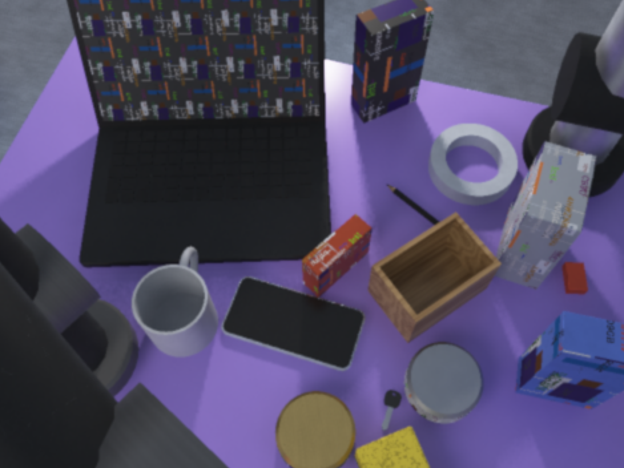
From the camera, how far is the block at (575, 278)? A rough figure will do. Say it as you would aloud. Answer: thirty inches
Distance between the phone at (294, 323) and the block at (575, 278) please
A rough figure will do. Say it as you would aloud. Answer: fourteen inches
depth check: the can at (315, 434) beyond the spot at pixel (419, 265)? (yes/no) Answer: no
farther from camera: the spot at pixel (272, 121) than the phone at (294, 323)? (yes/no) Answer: yes
